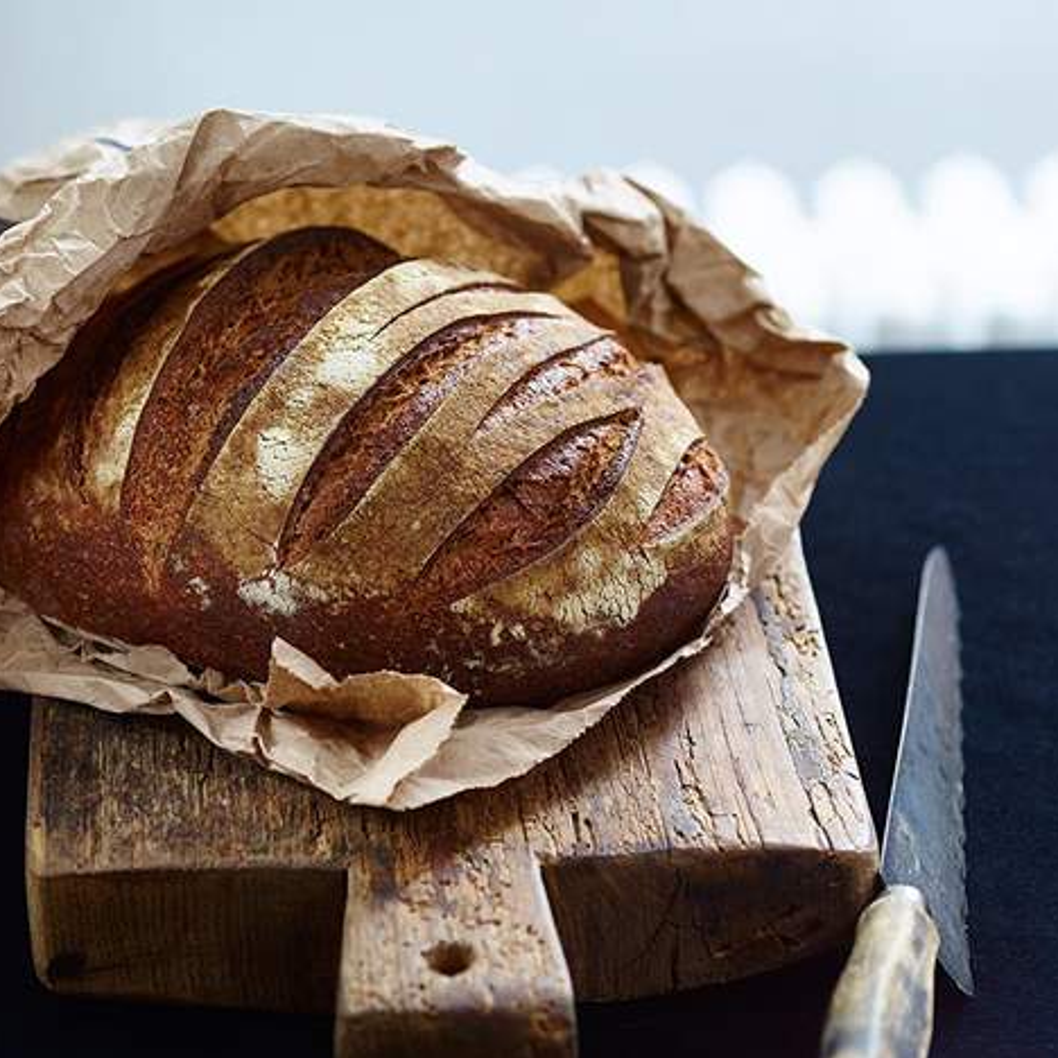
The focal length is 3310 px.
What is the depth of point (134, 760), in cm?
111.8
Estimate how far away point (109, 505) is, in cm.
115.6
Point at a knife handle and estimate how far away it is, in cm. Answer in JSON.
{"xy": [878, 1027], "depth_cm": 97.8}
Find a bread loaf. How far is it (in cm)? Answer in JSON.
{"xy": [360, 473], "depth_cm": 112.3}
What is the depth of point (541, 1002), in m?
1.012
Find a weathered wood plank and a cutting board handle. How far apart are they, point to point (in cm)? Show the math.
Weathered wood plank: pixel (462, 880), depth ≈ 106.2 cm
Cutting board handle: pixel (448, 1007), depth ≈ 101.0 cm
Offset in the image plane ≈ 3.4 cm
Depth offset = 106.2 - 101.0 = 5.2 cm
Distance = √(offset in the image plane² + depth offset²) = √(3.4² + 5.2²) = 6.2 cm
